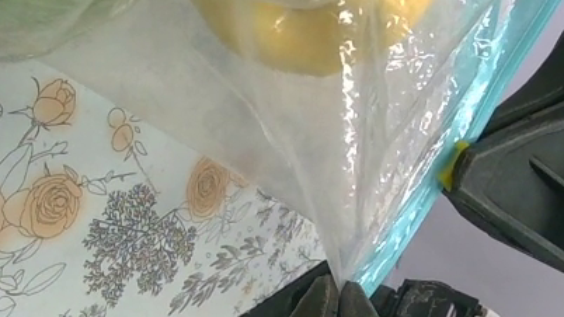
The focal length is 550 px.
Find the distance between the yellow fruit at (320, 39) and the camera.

That's 12.8 centimetres.

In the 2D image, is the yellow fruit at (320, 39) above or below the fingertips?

The yellow fruit at (320, 39) appears above the fingertips in the 2D image.

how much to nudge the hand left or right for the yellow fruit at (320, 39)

Approximately 0.4 centimetres to the left.

